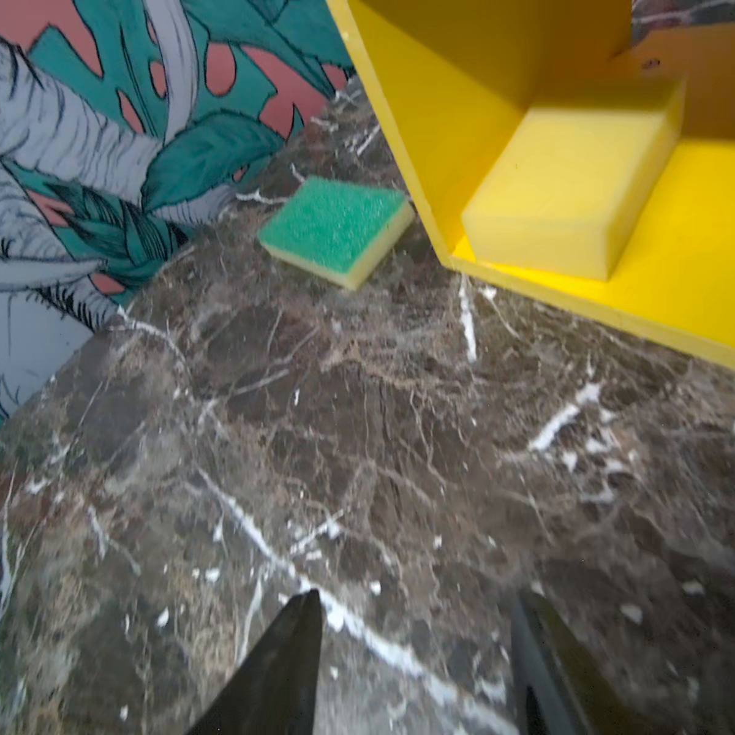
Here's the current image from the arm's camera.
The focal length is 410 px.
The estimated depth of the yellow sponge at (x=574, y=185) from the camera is eighteen centimetres.
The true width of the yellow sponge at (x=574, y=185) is eight centimetres.
